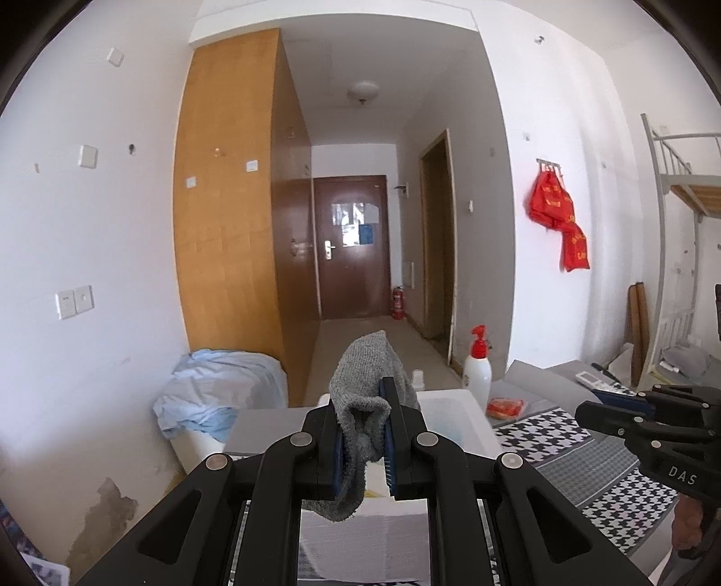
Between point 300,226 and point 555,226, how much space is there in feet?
6.511

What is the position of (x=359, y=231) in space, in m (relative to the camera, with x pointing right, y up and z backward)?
(-0.040, 1.138, -3.727)

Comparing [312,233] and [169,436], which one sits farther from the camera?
[312,233]

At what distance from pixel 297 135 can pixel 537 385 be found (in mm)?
2559

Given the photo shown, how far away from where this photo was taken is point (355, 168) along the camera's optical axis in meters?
3.508

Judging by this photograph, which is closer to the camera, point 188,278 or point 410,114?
point 188,278

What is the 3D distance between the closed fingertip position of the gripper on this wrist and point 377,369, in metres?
0.016

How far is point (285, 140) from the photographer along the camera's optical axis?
1.537 meters

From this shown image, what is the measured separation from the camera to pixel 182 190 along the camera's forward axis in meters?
1.156

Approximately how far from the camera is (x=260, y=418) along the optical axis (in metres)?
0.531

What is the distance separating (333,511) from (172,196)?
1.641 m

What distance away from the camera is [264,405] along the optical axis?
1160 millimetres

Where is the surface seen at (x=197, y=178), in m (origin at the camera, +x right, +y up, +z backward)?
(-0.874, 0.715, -1.152)

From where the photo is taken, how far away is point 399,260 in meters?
3.873

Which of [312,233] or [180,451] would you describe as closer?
[180,451]

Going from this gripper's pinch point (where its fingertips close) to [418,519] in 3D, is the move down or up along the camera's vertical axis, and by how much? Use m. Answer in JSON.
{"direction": "down", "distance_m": 0.107}

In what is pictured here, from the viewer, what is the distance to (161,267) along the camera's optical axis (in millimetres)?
1106

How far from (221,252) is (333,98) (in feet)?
6.486

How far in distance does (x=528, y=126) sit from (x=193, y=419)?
2259 mm

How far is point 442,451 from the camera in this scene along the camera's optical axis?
72 mm

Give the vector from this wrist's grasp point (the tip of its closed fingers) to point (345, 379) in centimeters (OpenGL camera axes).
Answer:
(-0.7, 0.8, 1.8)

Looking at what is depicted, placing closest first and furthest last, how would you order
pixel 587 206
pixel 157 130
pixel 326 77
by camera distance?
pixel 157 130, pixel 587 206, pixel 326 77

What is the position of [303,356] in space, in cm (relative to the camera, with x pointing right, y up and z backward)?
(-45.3, -32.9, -207.5)

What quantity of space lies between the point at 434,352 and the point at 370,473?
2.484 m

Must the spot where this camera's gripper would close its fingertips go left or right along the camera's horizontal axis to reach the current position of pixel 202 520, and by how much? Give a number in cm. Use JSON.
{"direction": "left", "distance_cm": 3.8}

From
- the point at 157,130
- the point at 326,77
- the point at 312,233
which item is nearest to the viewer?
the point at 157,130

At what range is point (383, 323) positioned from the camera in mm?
3662
